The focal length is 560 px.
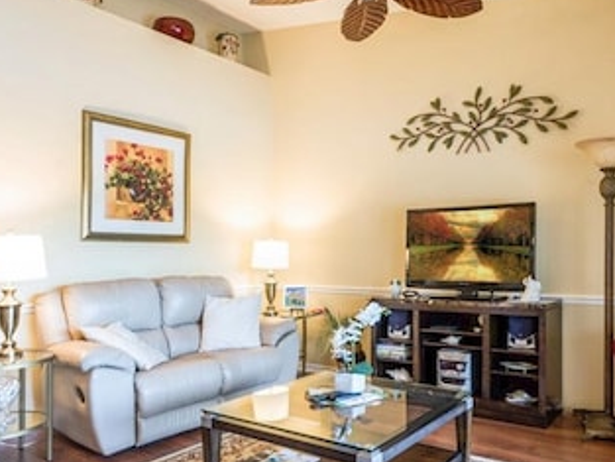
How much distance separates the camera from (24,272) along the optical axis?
320 cm

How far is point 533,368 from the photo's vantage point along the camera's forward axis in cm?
370

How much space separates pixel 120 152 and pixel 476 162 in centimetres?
269

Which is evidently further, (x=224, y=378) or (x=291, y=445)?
(x=224, y=378)

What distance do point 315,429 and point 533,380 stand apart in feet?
7.15

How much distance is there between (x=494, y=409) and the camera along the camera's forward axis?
12.3ft

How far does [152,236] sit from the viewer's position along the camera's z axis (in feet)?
14.6

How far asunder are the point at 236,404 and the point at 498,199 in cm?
264

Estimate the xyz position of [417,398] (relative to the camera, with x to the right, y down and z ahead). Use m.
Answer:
(0.55, 0.83, 2.70)

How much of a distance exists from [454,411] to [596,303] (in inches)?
75.2

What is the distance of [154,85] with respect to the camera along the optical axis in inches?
178

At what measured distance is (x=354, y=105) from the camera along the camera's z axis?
16.4 ft

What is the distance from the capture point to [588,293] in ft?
12.7

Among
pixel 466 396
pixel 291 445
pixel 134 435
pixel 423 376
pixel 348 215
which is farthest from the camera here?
pixel 348 215

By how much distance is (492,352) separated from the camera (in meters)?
3.85

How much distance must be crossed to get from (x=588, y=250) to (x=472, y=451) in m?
1.72

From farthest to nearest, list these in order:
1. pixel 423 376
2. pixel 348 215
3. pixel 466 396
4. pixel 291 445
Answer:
pixel 348 215, pixel 423 376, pixel 466 396, pixel 291 445

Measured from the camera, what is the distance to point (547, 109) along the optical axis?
4.08 m

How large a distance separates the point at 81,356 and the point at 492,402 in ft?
8.63

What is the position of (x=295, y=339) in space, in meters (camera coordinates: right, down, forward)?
(-0.07, 0.84, 4.29)

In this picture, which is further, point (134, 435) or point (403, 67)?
point (403, 67)

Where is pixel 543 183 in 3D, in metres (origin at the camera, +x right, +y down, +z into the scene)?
(1.76, -0.34, 4.08)
